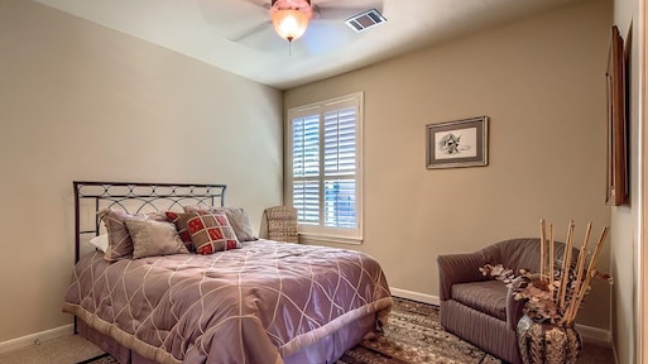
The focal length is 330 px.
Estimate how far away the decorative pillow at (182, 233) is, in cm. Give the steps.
Opposite edges: (167, 211), (194, 251)
True size ≈ 43.9 cm
Apparent size = √((194 - 167)² + (251 - 211)²) = 48 px
Distance = focal length × true size / apparent size = 330 × 43.9 / 48 = 301.8 cm
